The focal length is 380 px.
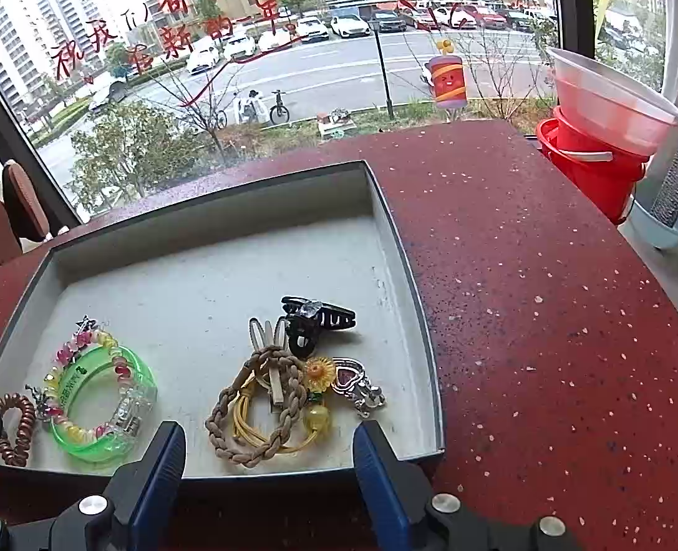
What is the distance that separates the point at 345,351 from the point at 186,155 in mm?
1045

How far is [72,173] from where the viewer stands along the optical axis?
1.015 metres

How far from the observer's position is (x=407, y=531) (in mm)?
67

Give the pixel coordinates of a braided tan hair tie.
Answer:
[259,414]

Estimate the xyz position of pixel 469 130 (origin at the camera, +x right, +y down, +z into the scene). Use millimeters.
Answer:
(142, -155, 372)

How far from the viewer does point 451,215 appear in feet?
0.897

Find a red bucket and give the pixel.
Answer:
(590, 176)

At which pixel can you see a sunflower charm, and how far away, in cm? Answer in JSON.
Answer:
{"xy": [319, 376], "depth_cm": 17.7}

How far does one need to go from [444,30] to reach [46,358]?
111.5cm

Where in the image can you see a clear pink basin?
(602,95)

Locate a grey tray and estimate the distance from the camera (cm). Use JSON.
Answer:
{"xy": [409, 295], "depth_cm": 18.8}

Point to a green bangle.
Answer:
[103, 401]

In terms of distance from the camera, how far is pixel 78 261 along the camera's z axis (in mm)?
289

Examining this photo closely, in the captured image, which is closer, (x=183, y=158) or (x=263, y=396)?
(x=263, y=396)

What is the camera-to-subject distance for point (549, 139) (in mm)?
924

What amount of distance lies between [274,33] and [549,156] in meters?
0.759

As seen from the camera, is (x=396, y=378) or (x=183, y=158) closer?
(x=396, y=378)

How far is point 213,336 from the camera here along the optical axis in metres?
0.220

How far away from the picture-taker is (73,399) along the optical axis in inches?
7.64

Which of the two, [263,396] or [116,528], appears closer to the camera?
[116,528]

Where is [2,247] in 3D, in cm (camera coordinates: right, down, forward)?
(-82.9, -11.1, 69.4)

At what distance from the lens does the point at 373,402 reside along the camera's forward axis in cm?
17.3

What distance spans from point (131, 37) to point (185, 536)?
43.02 inches
